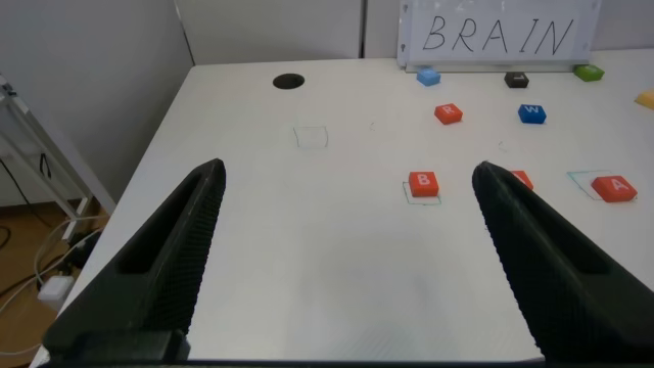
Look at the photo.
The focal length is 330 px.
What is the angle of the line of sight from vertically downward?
44°
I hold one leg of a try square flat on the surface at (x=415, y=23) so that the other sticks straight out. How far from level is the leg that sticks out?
28°
